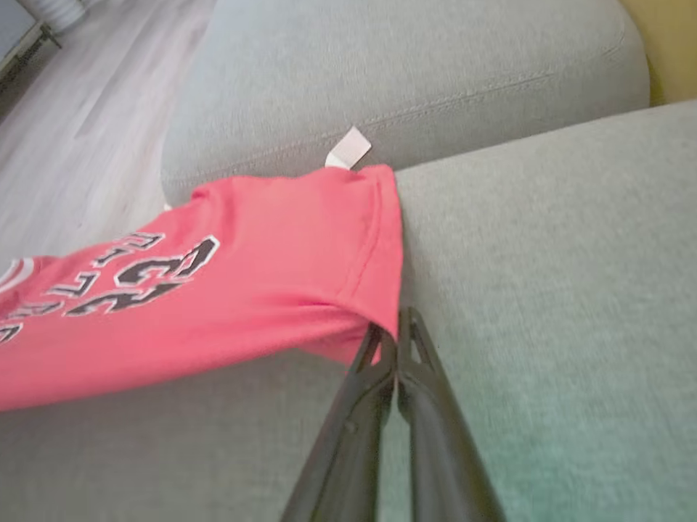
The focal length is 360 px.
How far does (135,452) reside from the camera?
19.0cm

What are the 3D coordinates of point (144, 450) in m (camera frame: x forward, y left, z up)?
(0.189, 0.106, -0.099)

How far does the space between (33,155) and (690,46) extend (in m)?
2.049

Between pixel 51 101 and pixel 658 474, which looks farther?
pixel 51 101

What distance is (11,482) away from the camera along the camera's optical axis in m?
0.211

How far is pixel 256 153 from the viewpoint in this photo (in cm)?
39.3

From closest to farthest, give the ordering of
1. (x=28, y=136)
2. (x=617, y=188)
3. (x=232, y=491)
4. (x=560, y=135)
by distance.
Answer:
1. (x=232, y=491)
2. (x=617, y=188)
3. (x=560, y=135)
4. (x=28, y=136)

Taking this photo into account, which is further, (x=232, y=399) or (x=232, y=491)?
(x=232, y=399)

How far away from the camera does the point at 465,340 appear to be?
162 mm

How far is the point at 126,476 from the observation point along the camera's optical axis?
0.604 ft

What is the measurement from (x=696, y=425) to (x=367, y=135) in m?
0.329

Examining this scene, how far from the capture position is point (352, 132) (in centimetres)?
36.3

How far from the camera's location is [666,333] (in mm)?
133

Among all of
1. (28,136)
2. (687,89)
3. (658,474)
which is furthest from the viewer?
(28,136)

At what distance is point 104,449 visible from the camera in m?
0.199

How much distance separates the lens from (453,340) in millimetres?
164

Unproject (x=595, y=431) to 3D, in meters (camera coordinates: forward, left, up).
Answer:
(0.123, -0.096, -0.067)

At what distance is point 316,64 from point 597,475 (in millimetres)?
420

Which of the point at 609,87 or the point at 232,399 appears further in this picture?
the point at 609,87

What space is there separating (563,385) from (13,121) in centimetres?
259.8

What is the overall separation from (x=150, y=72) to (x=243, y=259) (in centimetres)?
175.8

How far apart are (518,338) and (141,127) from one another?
1.510 meters

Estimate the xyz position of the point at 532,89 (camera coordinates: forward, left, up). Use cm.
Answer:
(31.7, -16.7, 15.7)
